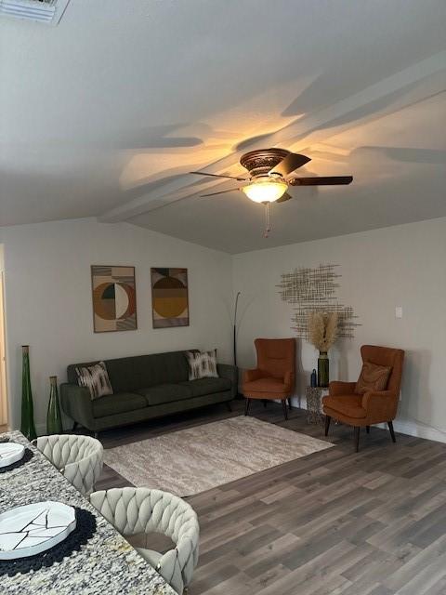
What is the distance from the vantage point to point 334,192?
4.09 meters

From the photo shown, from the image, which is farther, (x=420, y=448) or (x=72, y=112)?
(x=420, y=448)

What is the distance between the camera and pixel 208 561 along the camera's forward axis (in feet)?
8.35

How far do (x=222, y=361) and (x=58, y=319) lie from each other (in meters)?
2.66

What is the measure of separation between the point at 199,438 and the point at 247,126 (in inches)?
131

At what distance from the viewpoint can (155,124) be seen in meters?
2.42

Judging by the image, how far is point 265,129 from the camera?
2.77 m

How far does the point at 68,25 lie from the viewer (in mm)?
1405

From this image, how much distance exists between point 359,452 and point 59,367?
11.4 feet

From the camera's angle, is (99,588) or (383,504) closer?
(99,588)

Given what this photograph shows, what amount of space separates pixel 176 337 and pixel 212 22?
16.4 ft

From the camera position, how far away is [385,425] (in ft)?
16.0

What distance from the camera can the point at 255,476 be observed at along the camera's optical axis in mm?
3725

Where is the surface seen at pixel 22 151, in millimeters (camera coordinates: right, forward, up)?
(-1163, 2520, 850)

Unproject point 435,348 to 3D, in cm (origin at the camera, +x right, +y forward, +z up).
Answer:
(215, 440, -51)

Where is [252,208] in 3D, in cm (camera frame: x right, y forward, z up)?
(32, 477, 97)

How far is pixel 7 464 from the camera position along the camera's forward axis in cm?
183

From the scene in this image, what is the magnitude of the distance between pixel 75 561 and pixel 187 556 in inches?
13.2

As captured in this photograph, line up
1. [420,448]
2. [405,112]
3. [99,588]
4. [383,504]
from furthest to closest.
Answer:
[420,448], [383,504], [405,112], [99,588]

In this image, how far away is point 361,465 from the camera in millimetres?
3867

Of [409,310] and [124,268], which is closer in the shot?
[409,310]

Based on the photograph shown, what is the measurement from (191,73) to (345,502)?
3.00 m

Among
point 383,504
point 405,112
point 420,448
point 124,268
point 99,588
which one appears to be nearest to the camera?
point 99,588
